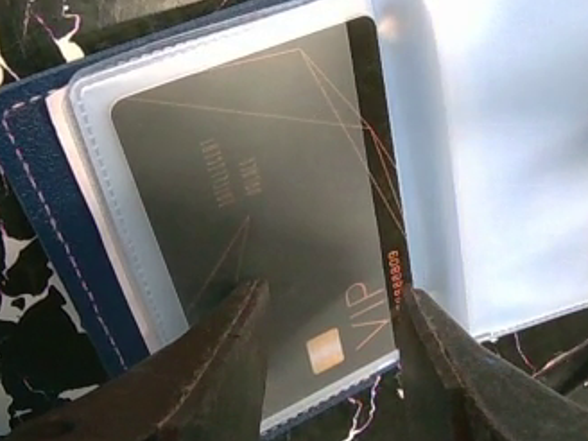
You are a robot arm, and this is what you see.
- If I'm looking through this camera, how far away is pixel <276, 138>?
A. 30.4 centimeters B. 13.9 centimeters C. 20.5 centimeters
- B
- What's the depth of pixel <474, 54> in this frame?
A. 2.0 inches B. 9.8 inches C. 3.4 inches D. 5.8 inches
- D
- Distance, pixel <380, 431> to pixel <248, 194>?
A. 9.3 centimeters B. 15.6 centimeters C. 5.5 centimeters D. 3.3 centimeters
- A
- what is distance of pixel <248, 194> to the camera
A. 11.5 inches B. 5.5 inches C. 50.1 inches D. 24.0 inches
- B
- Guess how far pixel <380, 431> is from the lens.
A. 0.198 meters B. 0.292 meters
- A
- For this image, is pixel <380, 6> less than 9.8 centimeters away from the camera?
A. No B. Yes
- A
